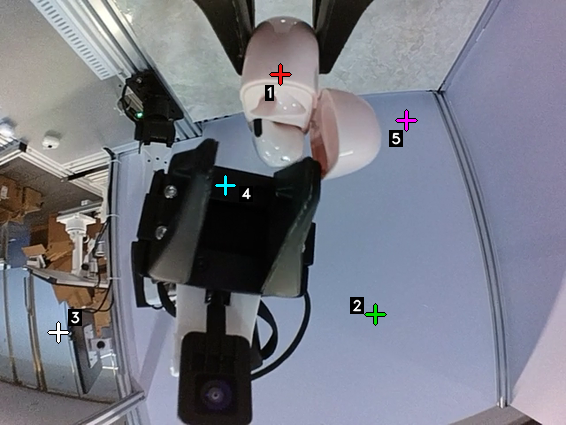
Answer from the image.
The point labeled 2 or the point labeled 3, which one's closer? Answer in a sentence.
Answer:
Looking at the point labeled 3 and the point labeled 2, the camera sits closer to the point labeled 2.
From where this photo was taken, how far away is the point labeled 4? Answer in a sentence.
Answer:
The range from the camera to the point labeled 4 is 16.3 cm.
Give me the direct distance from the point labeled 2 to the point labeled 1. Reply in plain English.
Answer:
Straight-line distance, the point labeled 2 to the point labeled 1: 72.6 cm.
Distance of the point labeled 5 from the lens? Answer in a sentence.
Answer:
Measured from the camera, the point labeled 5 is 80.7 cm away.
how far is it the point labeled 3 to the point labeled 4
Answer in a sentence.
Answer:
The 3D distance between the point labeled 3 and the point labeled 4 comes to 498.6 cm.
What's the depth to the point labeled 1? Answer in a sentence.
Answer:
The distance between the lens and the point labeled 1 is 6.4 cm.
